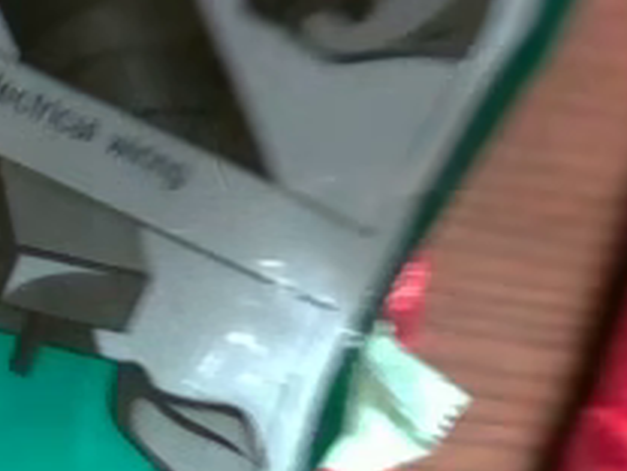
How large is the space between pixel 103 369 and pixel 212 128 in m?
0.029

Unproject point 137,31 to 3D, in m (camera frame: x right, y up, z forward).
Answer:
(-0.019, 0.021, 0.104)

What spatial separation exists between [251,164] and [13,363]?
3.5 centimetres

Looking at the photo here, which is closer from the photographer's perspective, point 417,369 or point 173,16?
point 173,16

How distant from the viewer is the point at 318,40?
11.2 cm

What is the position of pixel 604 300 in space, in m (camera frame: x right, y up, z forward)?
(0.048, -0.012, 0.177)

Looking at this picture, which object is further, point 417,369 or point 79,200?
point 417,369

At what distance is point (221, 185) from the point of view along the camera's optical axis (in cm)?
11.0

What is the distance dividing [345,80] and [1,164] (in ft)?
0.128

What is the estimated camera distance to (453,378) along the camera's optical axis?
0.171 meters

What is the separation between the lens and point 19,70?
102 millimetres

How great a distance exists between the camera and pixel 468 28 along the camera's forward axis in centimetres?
11.9

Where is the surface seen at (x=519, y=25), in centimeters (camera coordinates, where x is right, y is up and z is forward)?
(2.3, 2.4, 12.2)

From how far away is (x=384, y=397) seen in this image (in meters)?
0.131

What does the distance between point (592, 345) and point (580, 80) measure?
1.78 inches

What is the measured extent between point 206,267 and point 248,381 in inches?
0.59

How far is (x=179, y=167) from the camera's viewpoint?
0.108m

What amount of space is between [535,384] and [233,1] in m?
0.097

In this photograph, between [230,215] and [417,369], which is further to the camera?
[417,369]

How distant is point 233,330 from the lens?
11.3 cm

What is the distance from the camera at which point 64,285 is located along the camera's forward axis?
0.106 meters
